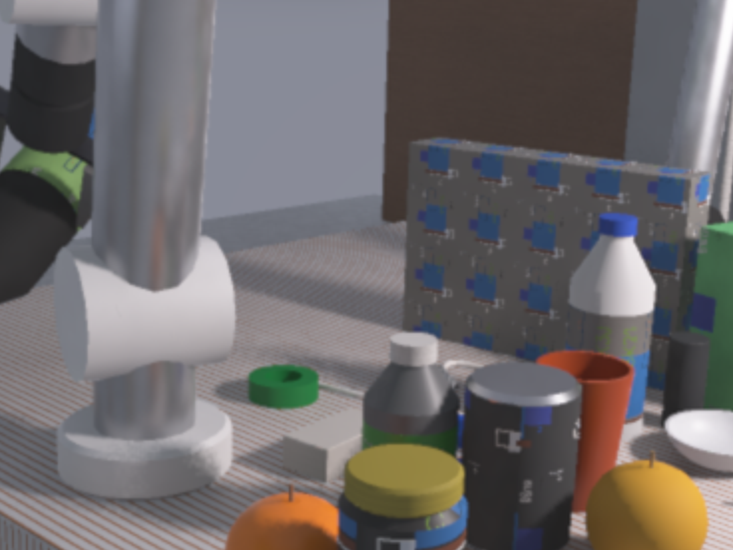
- the cylinder at column 686, row 373 z distance from camera: 92.1 centimetres
- more distant: the surface at column 283, row 367 or the can at column 520, row 459: The surface at column 283, row 367
- depth order the surface at column 666, row 218 vs the box at column 323, row 445 - farther: The surface at column 666, row 218
- distance from the cylinder at column 686, row 373 to the box at column 323, row 445: 30.7 centimetres
- the surface at column 305, row 485 depth (from camera): 82.5 centimetres
- the surface at column 638, row 445 depth estimate: 90.8 centimetres
- camera-nearest of the surface at column 726, row 240 and the surface at column 463, row 246: The surface at column 726, row 240
- the surface at column 50, row 212 camera distance: 105.6 centimetres
